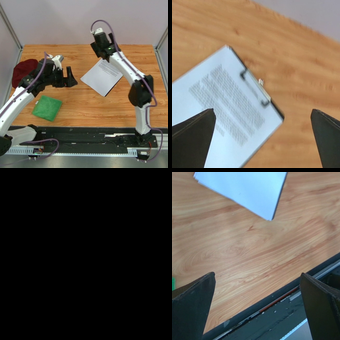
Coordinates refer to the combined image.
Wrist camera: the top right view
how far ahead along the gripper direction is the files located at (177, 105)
Estimated 9.6 cm.
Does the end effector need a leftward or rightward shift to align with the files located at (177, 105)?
For the files located at (177, 105), it's left.
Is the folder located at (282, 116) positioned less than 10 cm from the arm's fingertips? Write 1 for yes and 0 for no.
0
